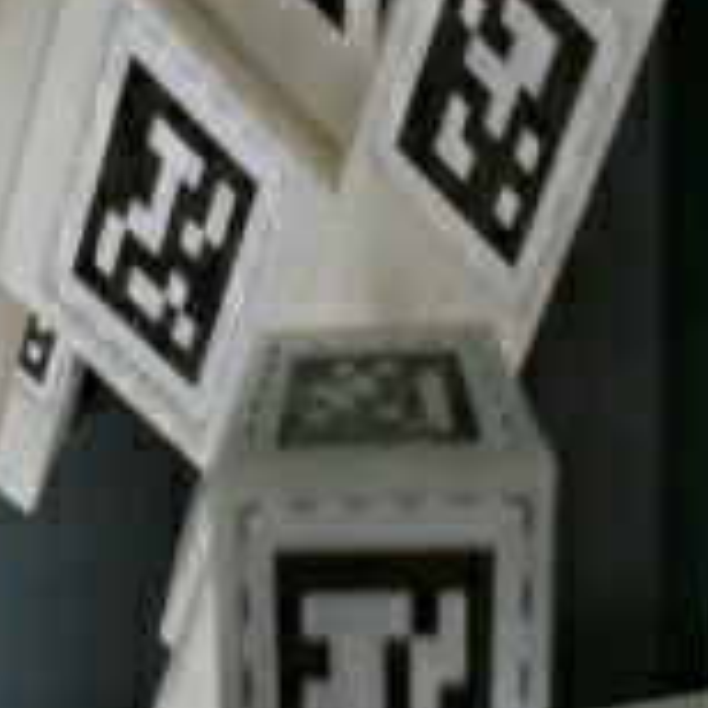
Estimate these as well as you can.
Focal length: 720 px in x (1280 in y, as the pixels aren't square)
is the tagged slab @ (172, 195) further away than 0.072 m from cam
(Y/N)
Y

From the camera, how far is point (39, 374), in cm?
Its depth is about 17.4 cm.

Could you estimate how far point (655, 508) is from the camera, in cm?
It's about 21.9 cm away.

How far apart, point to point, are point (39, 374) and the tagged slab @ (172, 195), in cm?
Just about 8.7 cm.

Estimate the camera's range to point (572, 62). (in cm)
Roughly 10.8 cm from the viewpoint.

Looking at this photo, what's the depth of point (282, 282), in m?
That's 0.108 m.

